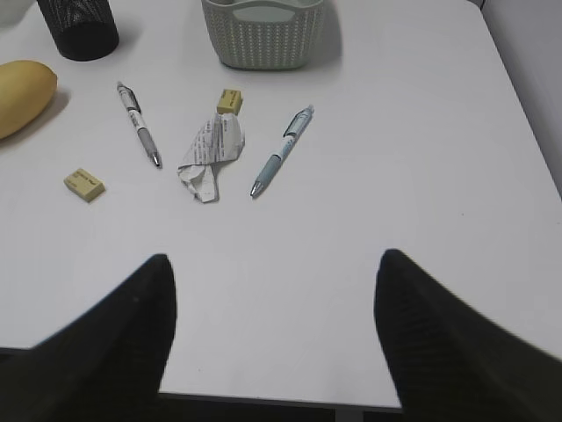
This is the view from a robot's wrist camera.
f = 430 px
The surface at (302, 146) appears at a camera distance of 0.46 m.
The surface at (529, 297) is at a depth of 0.36 m.
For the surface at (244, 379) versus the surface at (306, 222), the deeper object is the surface at (306, 222).
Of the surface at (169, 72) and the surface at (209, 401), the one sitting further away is the surface at (169, 72).
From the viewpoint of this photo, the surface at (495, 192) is 0.43 m away.
